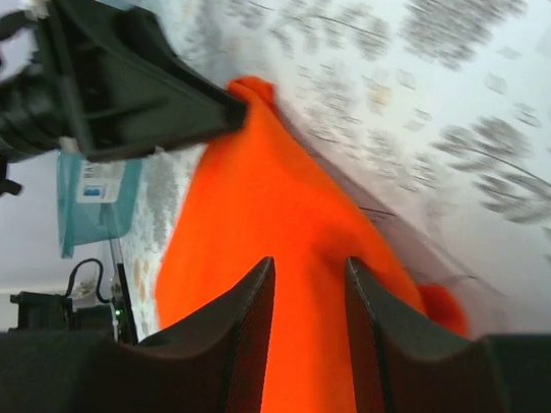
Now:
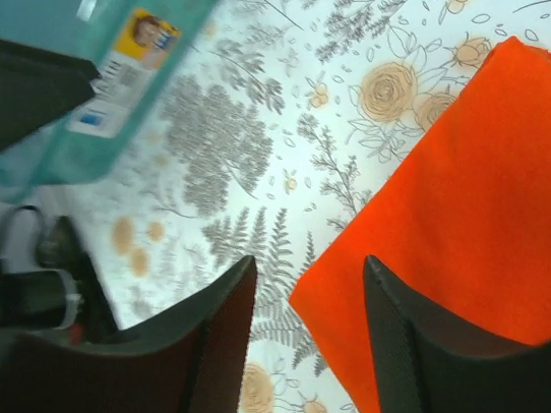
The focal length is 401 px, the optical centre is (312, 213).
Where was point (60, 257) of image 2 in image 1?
[114, 295]
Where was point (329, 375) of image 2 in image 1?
hidden
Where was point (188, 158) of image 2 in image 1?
[153, 208]
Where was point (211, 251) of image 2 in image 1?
hidden
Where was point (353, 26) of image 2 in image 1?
hidden
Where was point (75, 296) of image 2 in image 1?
[116, 322]
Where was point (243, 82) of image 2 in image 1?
hidden
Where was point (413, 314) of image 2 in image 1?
on the gripper
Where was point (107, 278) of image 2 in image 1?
[133, 306]
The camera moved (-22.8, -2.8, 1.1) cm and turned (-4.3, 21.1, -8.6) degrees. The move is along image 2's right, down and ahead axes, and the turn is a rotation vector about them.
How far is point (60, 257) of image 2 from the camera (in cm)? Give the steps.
Same point in image 1: (114, 295)
Lens distortion: small
Corrected for the turn = (114, 295) rotated by (4.3, -21.1, 8.6) degrees = (-132, 232)
Disparity in x = -132 - 60 = -192 px
Pixels from centre = -132 - 312 = -444 px
Depth = (focal length * move right - pixels from centre * move ahead) / disparity = (401 * (-22.8) - (-444) * 1.1) / (-192) = (-9142.8 - (-488.4)) / (-192) = -8654.4 / (-192) = 45.1 cm
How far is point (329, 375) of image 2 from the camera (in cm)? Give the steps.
Same point in image 1: hidden, so can't triangulate
Estimated depth ≈ 26.8 cm
